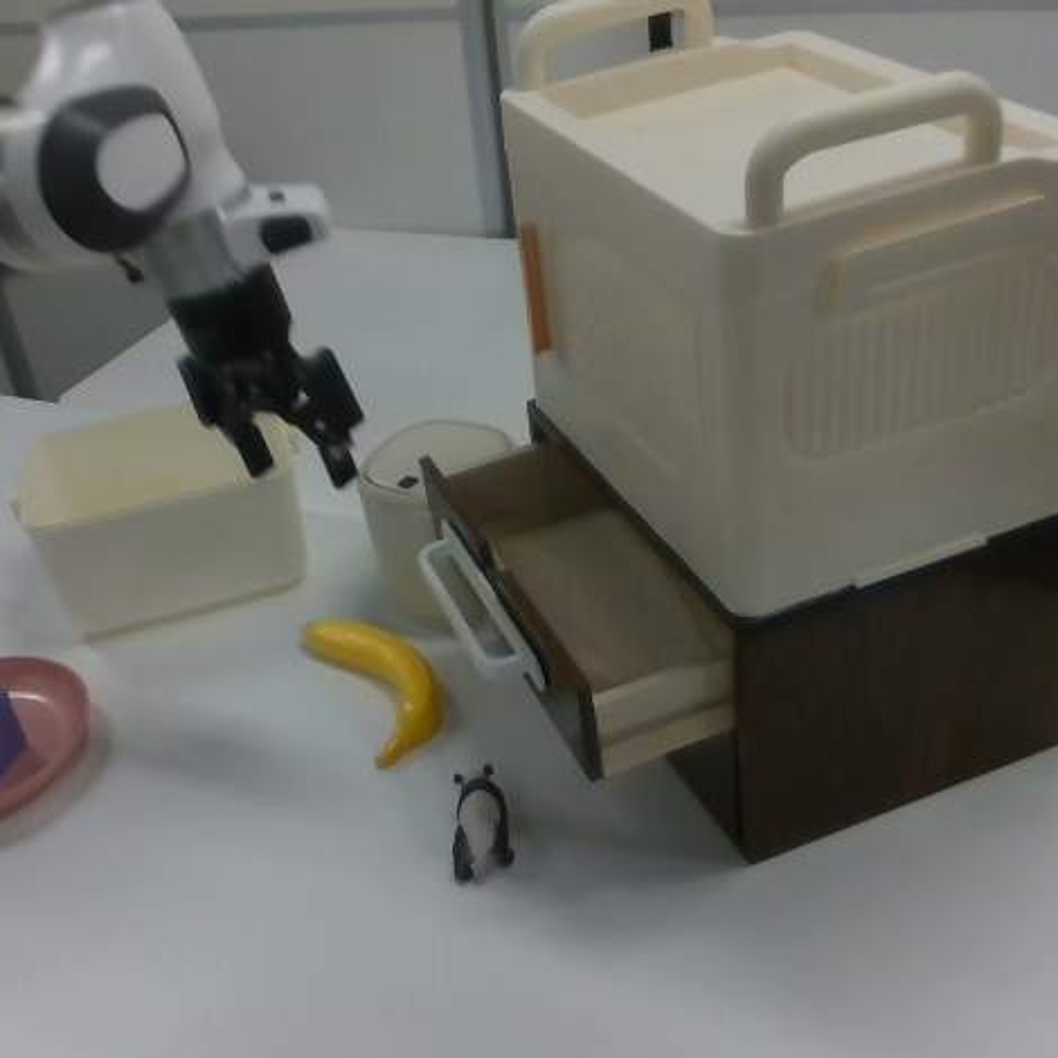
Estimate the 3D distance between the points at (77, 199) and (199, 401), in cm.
26.0
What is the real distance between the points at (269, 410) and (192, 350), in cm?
7.0
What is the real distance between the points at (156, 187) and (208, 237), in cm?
7.3
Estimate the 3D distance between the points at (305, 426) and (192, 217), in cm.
16.2
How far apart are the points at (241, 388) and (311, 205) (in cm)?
14.8
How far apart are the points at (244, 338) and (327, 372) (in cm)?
5.9
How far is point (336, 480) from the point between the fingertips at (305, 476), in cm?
5.1
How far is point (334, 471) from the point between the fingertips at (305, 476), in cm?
5.3
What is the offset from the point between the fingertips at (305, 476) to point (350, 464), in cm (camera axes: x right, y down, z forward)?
3.7, -0.6, -4.5
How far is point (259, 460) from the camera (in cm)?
102.5
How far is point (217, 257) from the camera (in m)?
0.871
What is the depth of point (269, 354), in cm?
91.9
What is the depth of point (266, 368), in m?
0.928
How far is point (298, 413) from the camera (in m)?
0.937
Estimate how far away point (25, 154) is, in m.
0.752
